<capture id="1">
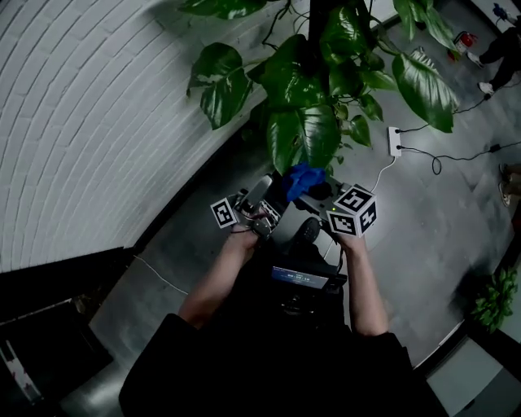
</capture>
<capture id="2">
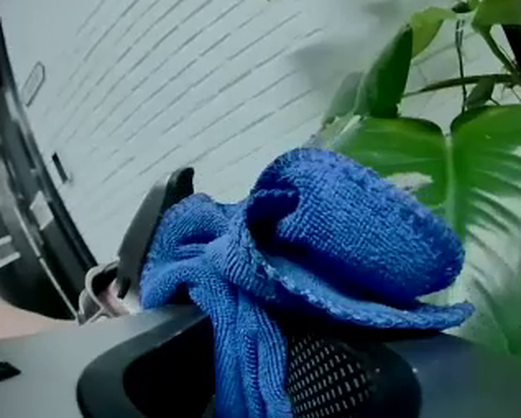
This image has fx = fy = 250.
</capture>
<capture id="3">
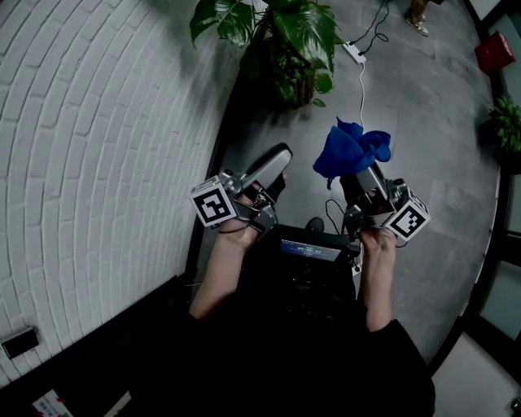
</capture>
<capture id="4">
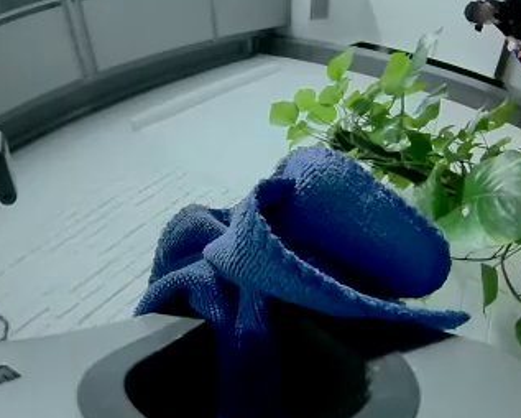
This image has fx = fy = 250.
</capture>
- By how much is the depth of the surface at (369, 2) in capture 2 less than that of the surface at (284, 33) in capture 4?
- 2.336 m
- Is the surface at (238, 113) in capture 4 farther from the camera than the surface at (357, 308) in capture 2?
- yes
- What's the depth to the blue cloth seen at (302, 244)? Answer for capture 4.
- 0.096 m
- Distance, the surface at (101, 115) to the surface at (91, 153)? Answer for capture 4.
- 0.544 m
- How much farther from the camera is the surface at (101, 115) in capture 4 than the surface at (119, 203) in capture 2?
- 0.706 m
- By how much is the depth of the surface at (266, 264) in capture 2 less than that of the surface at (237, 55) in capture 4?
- 2.322 m
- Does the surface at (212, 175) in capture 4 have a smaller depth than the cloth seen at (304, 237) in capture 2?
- no
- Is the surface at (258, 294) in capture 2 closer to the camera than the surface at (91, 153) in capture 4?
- yes
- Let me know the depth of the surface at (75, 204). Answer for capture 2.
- 1.065 m
